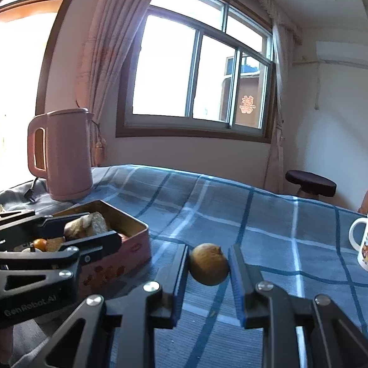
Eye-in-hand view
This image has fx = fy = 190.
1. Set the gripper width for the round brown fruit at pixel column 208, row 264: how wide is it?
About 2.3cm.
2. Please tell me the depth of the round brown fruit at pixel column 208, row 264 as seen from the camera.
About 10.7cm.
